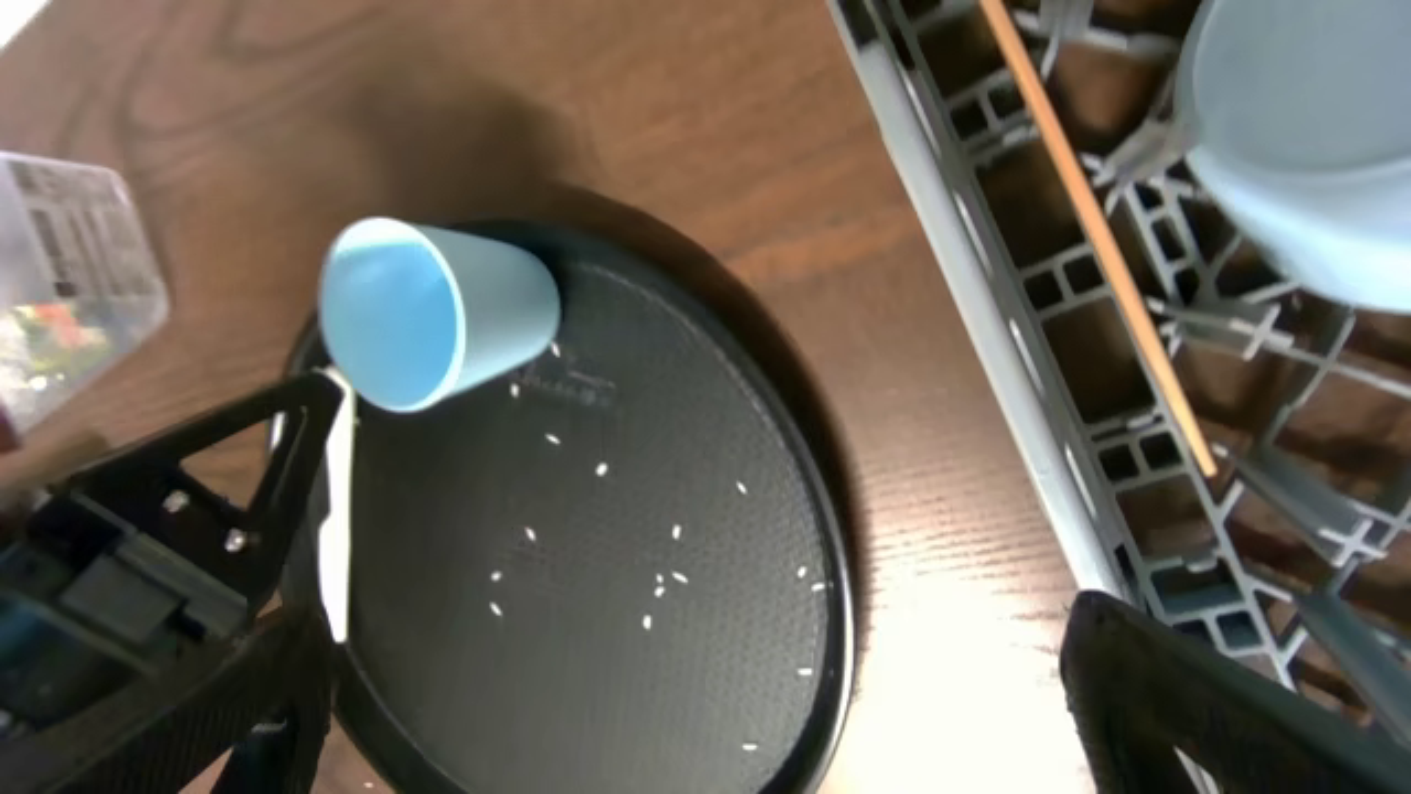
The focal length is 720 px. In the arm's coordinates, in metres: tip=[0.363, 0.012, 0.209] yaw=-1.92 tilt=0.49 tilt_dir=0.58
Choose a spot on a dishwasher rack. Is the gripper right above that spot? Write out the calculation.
Dishwasher rack: at (1339, 528)
Where the gripper would land: (912, 410)
Offset right in the picture ≈ 0.111 m
Offset up in the picture ≈ -0.007 m
Picture right, in the arm's axes = (cos(yaw), sin(yaw)) = (cos(-1.92), sin(-1.92)) = (-0.342, -0.940)
Picture up, in the arm's axes = (-sin(yaw), cos(yaw)) = (0.940, -0.342)
Move = offset right × picture right + offset up × picture up = 0.111 × (-0.342, -0.940) + (-0.007) × (0.940, -0.342) = (-0.045, -0.102) m
Target = tip + move = (0.363, 0.012) + (-0.045, -0.102) = (0.318, -0.090) m
Length of the move = √((-0.045)² + (-0.102)²) = 0.111 m
Lined up (within 0.02 m)? 0.111 ≥ 0.02, so no
